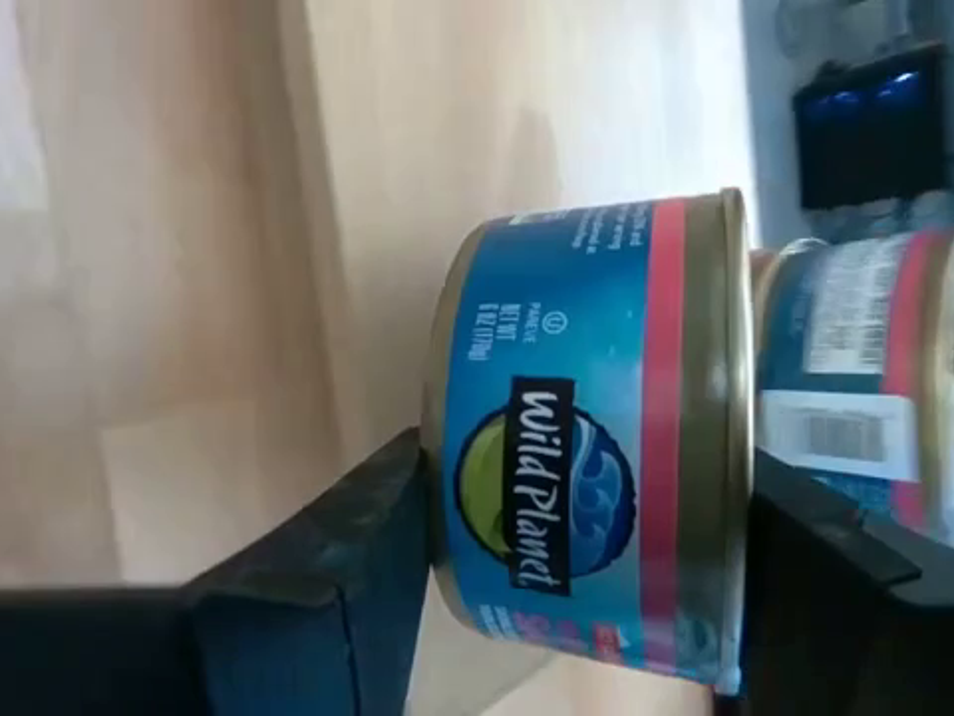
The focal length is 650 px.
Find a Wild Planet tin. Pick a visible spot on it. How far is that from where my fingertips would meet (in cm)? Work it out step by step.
Where the fingertips would meet: at (552, 470), depth ≈ 10.9 cm
Wild Planet tin: at (587, 420), depth ≈ 8.2 cm
Ahead = object depth - fingertip depth = 8.2 - 10.9 = -2.7 cm
Right of the fingertips ≈ 0.2 cm
Down from the fingertips ≈ -1.1 cm
Distance = √(ahead² + right² + down²) = √((-2.7)² + 0.2² + (-1.1)²) = 2.9 cm
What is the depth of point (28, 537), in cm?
13.4
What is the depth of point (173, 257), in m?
0.15
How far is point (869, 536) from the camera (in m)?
0.07
